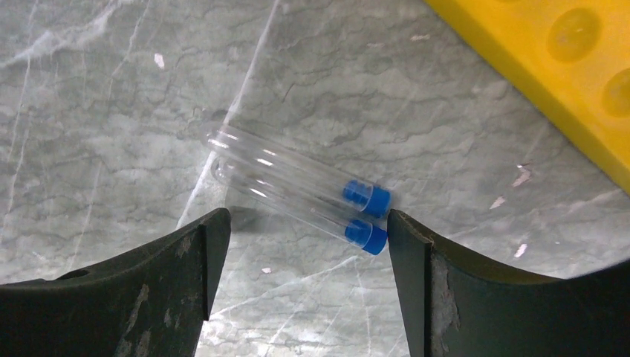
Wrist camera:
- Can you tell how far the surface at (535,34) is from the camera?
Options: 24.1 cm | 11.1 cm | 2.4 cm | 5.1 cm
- 11.1 cm
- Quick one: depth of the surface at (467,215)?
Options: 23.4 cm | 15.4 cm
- 15.4 cm
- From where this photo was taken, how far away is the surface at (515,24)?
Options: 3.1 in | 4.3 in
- 4.3 in
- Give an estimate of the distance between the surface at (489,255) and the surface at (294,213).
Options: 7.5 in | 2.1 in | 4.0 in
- 4.0 in
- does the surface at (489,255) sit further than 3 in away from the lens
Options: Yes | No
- Yes
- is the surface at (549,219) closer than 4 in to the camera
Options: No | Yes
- No
